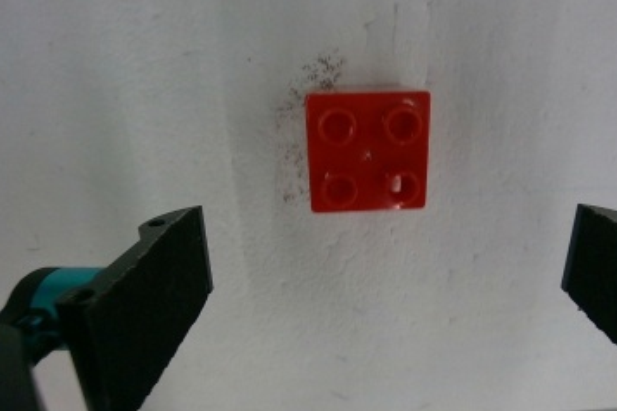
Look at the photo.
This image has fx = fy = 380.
| the red brick physical width (inches) | 1.5 |
